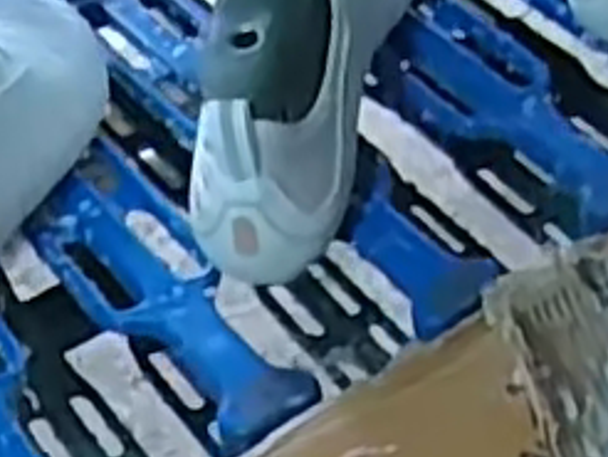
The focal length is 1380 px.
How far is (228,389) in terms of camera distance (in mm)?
547

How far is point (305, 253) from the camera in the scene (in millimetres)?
584

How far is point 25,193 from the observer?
0.610 m

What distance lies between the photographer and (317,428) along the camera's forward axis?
19.04 inches

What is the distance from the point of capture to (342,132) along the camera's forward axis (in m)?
0.593

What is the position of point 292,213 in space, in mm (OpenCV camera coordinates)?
(-5, -6, 568)

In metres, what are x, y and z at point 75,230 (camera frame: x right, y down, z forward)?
(-0.105, 0.001, 0.637)

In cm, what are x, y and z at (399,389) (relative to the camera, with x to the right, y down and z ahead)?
(3.4, 5.7, 49.4)

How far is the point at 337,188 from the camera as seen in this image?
0.595 metres

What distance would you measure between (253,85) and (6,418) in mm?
164

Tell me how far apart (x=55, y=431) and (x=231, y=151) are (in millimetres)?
421

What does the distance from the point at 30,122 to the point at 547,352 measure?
0.290 m

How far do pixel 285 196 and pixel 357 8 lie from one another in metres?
0.101

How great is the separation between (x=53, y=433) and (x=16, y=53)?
33.8 cm

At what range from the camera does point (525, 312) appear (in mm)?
427

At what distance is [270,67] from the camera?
0.554 metres

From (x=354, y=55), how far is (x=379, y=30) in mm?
37

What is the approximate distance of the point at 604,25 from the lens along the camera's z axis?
65.7 cm
